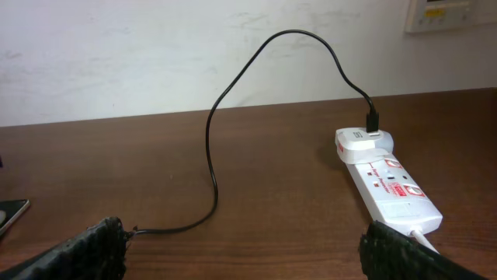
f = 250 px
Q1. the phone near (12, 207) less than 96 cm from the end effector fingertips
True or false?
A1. True.

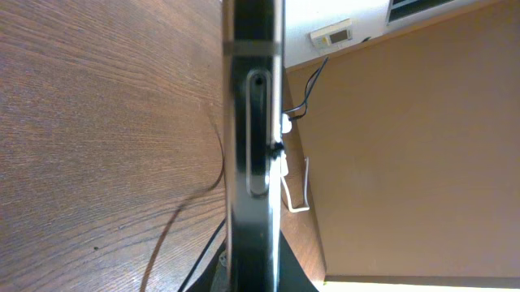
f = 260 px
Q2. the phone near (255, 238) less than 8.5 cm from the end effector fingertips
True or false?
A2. True.

